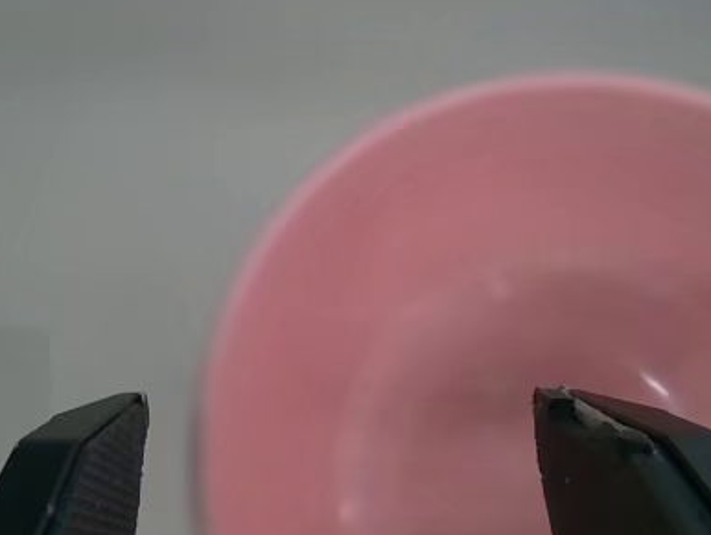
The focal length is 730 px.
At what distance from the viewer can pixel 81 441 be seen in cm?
7.3

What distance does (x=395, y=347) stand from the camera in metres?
0.17

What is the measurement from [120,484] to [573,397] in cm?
5.9

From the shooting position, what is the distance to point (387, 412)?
15.9 cm

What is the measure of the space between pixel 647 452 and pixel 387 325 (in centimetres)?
9.2

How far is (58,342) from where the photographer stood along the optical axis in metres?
0.16

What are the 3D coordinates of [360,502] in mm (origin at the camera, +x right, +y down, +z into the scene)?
(1, 49, 150)

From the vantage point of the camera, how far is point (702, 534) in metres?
0.07

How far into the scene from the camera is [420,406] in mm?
161

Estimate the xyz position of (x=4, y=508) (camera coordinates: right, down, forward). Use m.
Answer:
(-0.032, 0.022, 0.063)

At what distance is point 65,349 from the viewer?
0.529 ft

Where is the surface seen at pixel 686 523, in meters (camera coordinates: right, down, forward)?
(0.030, 0.023, 0.067)

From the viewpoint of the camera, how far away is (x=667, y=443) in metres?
0.07

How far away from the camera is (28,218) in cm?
17.2

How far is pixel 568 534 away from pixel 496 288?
3.34 inches
